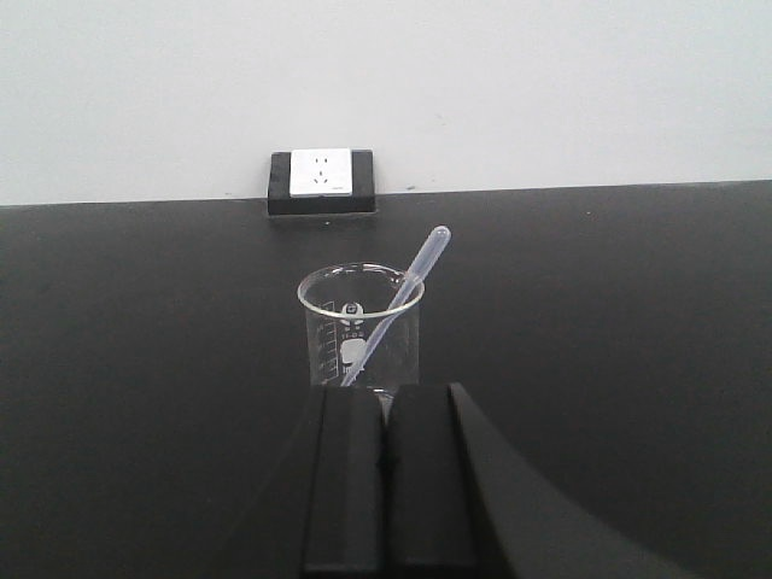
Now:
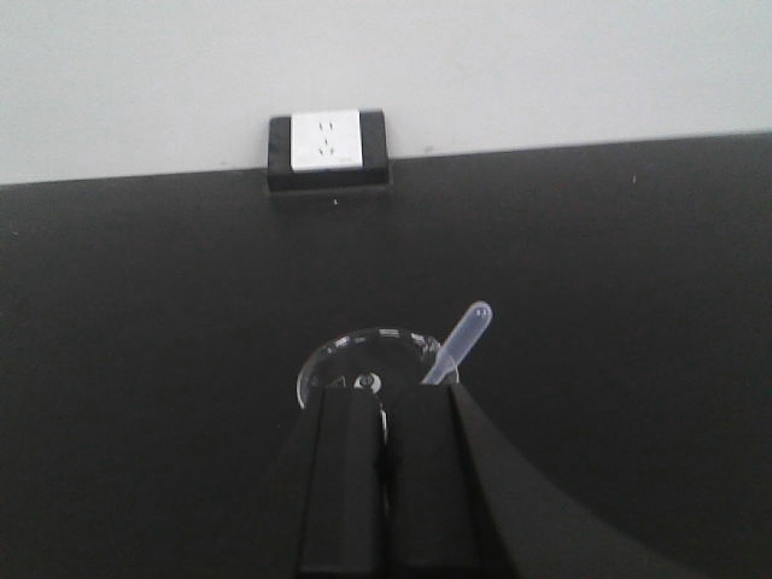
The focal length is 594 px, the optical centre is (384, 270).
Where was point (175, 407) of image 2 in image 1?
[185, 354]
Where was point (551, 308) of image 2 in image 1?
[512, 294]
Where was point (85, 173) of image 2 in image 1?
[101, 197]
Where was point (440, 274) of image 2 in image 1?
hidden
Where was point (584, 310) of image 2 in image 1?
[539, 296]
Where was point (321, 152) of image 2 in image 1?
[316, 181]
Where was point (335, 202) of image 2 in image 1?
[328, 223]
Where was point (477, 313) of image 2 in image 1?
[441, 236]
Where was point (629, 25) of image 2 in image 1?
[582, 87]
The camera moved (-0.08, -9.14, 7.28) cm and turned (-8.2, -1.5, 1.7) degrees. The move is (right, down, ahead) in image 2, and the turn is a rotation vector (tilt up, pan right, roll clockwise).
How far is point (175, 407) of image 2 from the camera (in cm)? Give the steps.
Match in image 1: (185, 354)
Lens distortion: small
Corrected for the turn = (185, 354) rotated by (8.2, 1.5, -1.7) degrees = (205, 274)
Parallax in y = 274 − 407 = -133 px
Pixels from centre = 274 − 270 = 4 px
Depth = (focal length × move down − pixels from centre × move ahead) ÷ parallax = (594 × (-9.14) − 4 × 7.28) ÷ (-133) = (-5429.16 − 29.12) ÷ (-133) = -5458.28 ÷ (-133) = 41.0 cm
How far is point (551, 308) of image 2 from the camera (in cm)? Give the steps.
Match in image 1: (512, 294)
Lens distortion: small
Corrected for the turn = (512, 294) rotated by (8.2, 1.5, -1.7) degrees = (528, 205)
Parallax in y = 205 − 308 = -103 px
Pixels from centre = 205 − 270 = -65 px
Depth = (focal length × move down − pixels from centre × move ahead) ÷ parallax = (594 × (-9.14) − (-65) × 7.28) ÷ (-103) = (-5429.16 − (-473.2)) ÷ (-103) = -4955.96 ÷ (-103) = 48.1 cm
